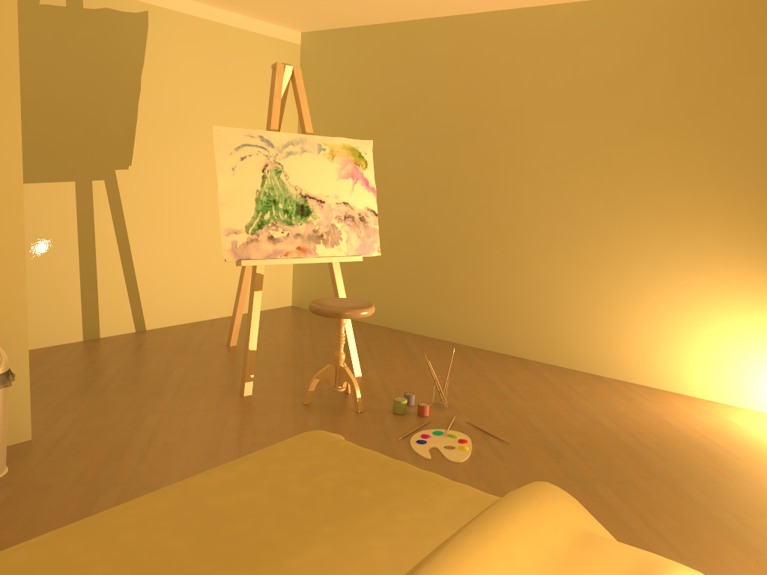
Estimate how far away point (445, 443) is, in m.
3.114
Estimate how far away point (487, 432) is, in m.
3.296
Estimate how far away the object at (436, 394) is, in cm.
363.6
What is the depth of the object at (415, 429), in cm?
327.3
